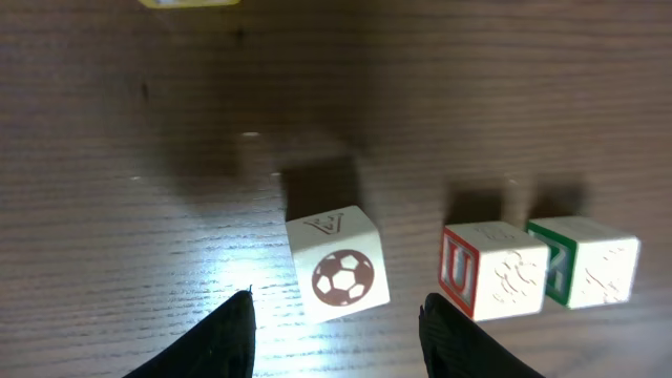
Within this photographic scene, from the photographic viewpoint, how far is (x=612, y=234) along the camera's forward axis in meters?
0.143

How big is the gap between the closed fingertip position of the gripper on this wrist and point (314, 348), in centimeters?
7.3

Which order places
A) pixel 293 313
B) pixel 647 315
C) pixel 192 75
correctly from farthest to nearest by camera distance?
1. pixel 647 315
2. pixel 293 313
3. pixel 192 75

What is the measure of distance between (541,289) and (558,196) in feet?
0.176

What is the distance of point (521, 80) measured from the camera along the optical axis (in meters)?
0.147

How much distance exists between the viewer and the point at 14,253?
0.399 ft

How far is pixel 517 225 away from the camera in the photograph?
0.537ft

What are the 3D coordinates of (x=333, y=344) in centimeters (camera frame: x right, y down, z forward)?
(-0.3, 7.2, 15.8)

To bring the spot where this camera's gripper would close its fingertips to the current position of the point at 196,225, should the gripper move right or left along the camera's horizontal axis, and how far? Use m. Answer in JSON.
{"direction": "left", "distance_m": 0.055}

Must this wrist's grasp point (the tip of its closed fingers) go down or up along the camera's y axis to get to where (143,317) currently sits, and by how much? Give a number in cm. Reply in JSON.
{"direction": "down", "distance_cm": 1.8}

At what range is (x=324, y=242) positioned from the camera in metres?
0.116

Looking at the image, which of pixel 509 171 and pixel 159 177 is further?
pixel 509 171

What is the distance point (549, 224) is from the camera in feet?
0.514

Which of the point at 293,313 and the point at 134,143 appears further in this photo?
the point at 293,313

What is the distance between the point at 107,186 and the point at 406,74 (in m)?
0.121

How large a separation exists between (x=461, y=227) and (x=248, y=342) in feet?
0.336

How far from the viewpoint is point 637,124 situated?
16.6 cm

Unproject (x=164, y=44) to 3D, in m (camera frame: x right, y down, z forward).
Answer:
(-0.060, -0.050, 0.117)

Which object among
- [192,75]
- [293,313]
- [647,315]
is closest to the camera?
[192,75]

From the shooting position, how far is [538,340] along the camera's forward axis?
18.4 centimetres

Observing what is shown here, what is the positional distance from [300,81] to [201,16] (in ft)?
0.132

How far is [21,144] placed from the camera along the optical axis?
11.5 centimetres

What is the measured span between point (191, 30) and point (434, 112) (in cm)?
9.7

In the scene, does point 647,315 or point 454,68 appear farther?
point 647,315

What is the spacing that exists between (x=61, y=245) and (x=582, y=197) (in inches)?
8.99

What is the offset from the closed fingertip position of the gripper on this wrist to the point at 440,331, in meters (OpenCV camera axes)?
(0.024, -0.001, -0.017)

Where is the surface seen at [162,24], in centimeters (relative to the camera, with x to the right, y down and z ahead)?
(-6.0, -5.6, 11.5)
